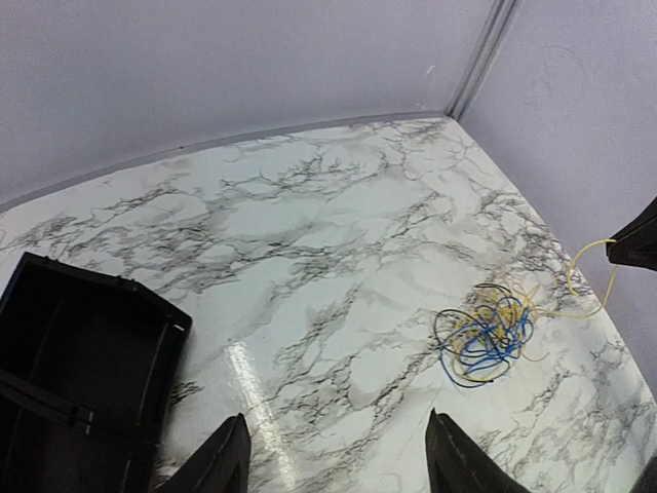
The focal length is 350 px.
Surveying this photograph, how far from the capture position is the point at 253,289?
35.7 centimetres

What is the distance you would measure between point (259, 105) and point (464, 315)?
1.348 feet

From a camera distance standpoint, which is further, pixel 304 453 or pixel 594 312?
pixel 594 312

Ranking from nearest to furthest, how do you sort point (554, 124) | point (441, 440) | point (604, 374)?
point (441, 440) < point (604, 374) < point (554, 124)

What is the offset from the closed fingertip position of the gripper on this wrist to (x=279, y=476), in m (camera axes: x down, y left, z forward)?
(0.141, 0.049, 0.165)

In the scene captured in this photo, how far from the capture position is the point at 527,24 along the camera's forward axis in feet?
1.491

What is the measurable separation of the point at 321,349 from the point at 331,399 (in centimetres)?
5.0

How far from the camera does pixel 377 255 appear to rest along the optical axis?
409 mm

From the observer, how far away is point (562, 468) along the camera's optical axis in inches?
11.31

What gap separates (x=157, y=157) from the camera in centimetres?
43.9

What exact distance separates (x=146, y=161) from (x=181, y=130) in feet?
0.229

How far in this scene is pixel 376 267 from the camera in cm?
39.9

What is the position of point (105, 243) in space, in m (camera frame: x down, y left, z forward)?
(-0.011, 0.272, 0.350)

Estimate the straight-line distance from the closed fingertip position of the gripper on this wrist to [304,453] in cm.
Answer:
22.2

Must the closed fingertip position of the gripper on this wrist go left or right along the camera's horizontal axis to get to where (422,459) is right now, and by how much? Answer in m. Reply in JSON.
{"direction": "right", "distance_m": 0.083}

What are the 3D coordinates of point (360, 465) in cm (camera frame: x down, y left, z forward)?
(19.3, -2.4, 27.5)

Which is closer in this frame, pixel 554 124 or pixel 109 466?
pixel 109 466

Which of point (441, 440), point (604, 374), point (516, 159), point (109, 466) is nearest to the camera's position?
point (441, 440)

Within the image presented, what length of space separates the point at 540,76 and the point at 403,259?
0.422 m

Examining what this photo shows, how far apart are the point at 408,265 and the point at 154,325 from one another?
0.289m

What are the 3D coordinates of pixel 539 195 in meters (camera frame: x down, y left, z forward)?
(-0.107, -0.378, 0.560)

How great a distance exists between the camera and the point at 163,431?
25.9cm

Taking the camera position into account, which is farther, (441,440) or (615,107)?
(615,107)

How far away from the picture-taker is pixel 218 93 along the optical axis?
0.434m

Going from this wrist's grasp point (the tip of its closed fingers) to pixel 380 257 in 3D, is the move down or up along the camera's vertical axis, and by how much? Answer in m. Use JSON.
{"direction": "up", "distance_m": 0.049}

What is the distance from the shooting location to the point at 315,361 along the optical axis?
325mm

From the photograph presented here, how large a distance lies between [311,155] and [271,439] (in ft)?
1.228
